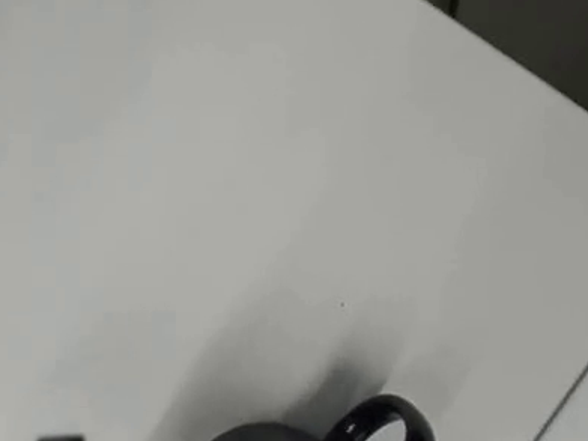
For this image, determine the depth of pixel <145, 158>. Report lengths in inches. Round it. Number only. 19
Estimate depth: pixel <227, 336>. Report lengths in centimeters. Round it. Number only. 49
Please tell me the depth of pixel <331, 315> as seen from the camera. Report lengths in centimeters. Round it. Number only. 50
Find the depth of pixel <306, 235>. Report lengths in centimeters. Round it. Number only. 49
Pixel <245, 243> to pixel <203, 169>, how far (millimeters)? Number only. 37
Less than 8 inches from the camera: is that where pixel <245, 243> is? no
